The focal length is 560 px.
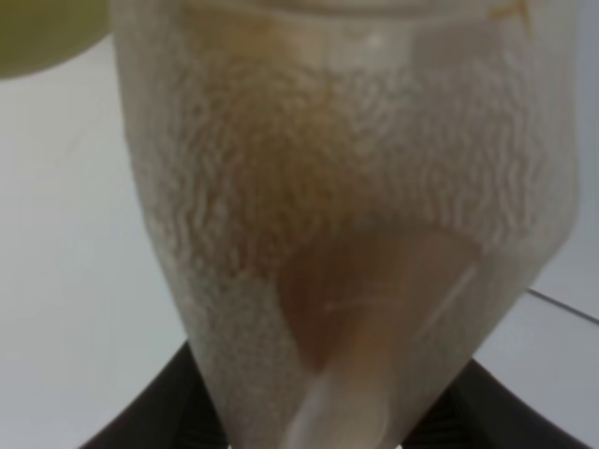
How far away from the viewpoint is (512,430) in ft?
0.251

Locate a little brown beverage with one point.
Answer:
[346,282]

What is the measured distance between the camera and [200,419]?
0.275 ft

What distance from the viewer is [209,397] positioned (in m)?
0.090

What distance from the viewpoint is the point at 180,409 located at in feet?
0.269

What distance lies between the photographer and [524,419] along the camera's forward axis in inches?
3.14

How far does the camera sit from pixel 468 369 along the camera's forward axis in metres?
0.095
